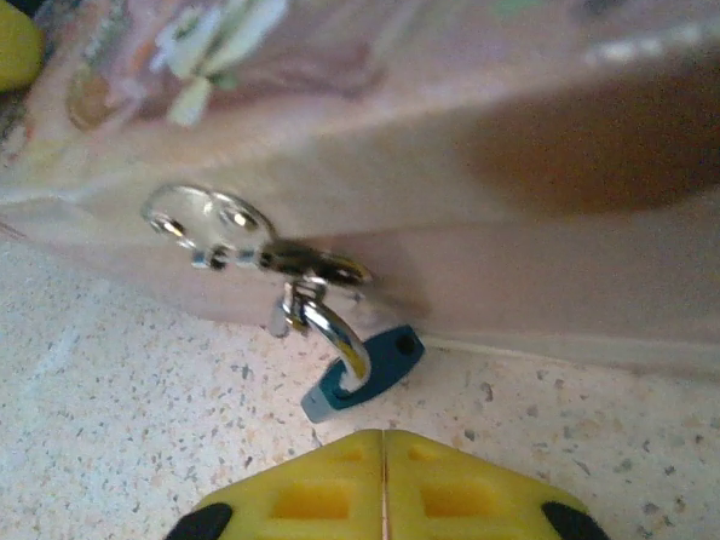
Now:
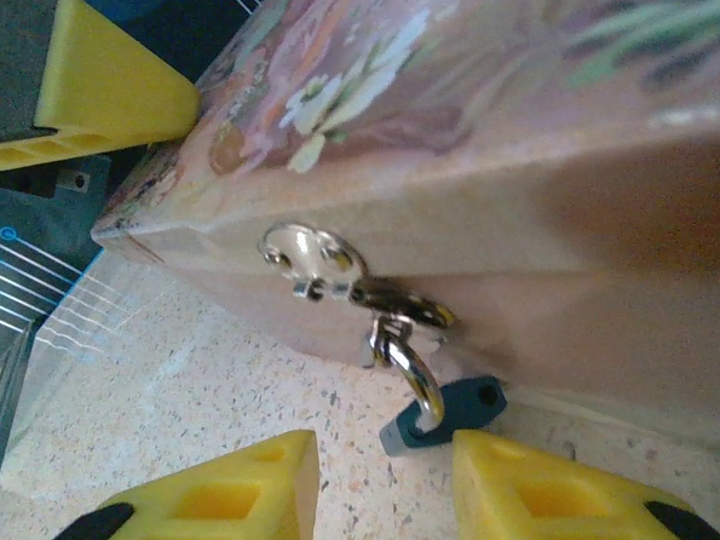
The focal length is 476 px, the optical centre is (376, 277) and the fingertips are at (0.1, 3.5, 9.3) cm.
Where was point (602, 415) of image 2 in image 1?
[514, 351]
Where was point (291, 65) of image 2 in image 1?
out of view
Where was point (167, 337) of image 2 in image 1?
[42, 329]
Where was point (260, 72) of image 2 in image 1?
[118, 1]
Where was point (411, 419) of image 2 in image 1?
[335, 382]
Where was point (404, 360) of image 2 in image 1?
[323, 321]
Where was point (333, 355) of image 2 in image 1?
[241, 323]
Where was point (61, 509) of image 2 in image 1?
out of view
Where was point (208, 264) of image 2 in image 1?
[83, 237]
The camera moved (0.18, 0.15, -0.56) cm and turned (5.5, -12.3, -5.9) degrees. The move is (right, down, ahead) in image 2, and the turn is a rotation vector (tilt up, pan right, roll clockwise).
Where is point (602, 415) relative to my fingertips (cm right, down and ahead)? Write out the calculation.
Same point in image 1: (514, 351)
Lens distortion: small
Corrected for the turn = (514, 351) rotated by (-5.5, 12.3, 5.9) degrees = (626, 429)
Disparity in x = 626 - 602 = 24 px
Pixels from centre = 626 - 376 = 250 px
Depth = (focal length * move right - pixels from centre * move ahead) / disparity = (476 * 0.18 - 250 * (-0.56)) / 24 = (85.68 - (-140)) / 24 = 225.68 / 24 = 9.4 cm
Right of the camera = (x - centre x) * depth / focal length = (602 - 376) * 9.4 / 476 = 4.5 cm
Down from the camera = (y - centre y) * depth / focal length = (415 - 277) * 9.4 / 476 = 2.7 cm
Offset = (right, down, depth) - fingertips = (4.5, 2.7, 9.4) - (0.1, 3.5, 9.3) = (4.4, -0.8, 0.1) cm
Between the fingers? maybe
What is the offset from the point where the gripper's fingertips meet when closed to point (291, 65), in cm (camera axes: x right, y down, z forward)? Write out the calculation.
Same point in image 1: out of view, so can't triangulate
Depth ~ 10.6 cm
Right of the camera = (x - centre x) * depth / focal length = (291 - 376) * 10.6 / 476 = -1.9 cm
Down from the camera = (y - centre y) * depth / focal length = (65 - 277) * 10.6 / 476 = -4.7 cm
Offset = (right, down, depth) - fingertips = (-1.9, -4.7, 10.6) - (0.1, 3.5, 9.3) = (-2.0, -8.2, 1.3) cm
Between the fingers? no
